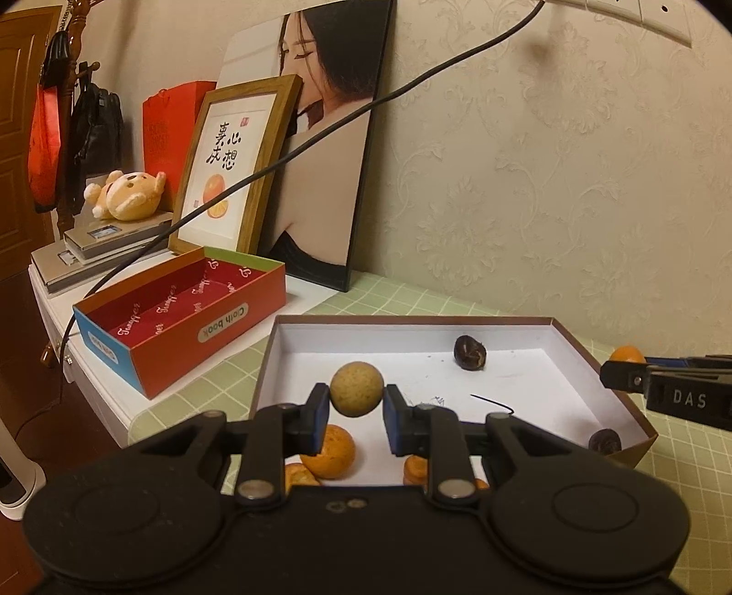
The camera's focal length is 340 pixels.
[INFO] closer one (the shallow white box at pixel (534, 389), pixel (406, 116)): The shallow white box at pixel (534, 389)
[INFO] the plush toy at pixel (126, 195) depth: 0.591 m
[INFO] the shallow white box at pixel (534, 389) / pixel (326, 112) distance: 0.472 m
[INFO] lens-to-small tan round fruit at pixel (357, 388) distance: 0.147 m
